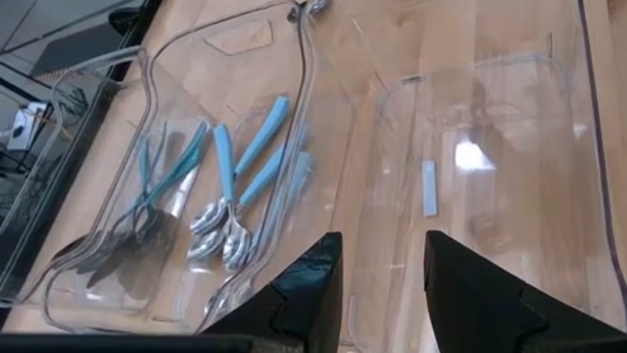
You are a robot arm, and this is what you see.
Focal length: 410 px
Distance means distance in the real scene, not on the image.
The distance separating the spot at pixel (489, 178) and the spot at pixel (364, 31) is roughly 21.4 cm.
Of the spot at pixel (26, 137) and the spot at pixel (548, 274), the more remote from the camera is the spot at pixel (26, 137).
Along the camera's viewing axis, the spot at pixel (439, 56) is 35.1 cm out.
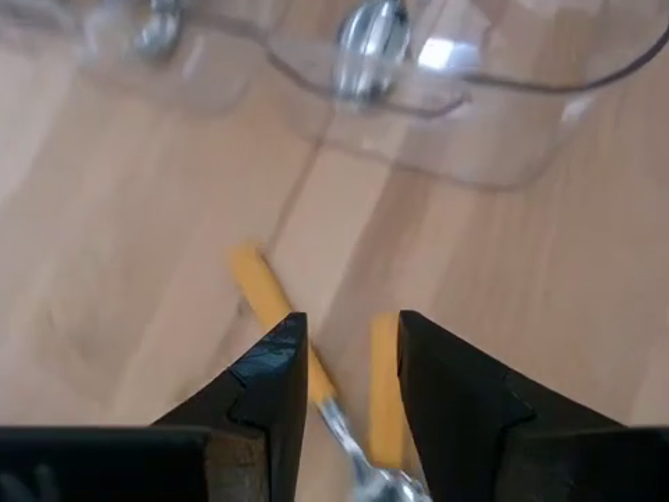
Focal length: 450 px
The distance separating the spot at pixel (165, 290) and the spot at pixel (92, 55) is roughly 19.1 cm.
Of the spot at pixel (329, 275) and the spot at pixel (158, 96), the more remote from the camera is the spot at pixel (158, 96).
Along the camera's viewing axis, the spot at pixel (549, 176) is 23.5 cm out.
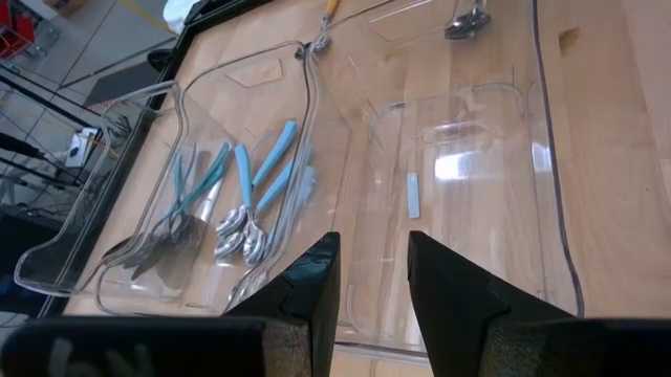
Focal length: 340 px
The distance separating the spot at pixel (492, 171) and the spot at pixel (130, 24) is roughly 503.8 cm.
Of the spot at pixel (130, 24) and the spot at pixel (635, 199), the more remote from the camera is the spot at pixel (130, 24).
Along the camera's viewing axis, the spot at pixel (4, 220) is 202.6 cm out.
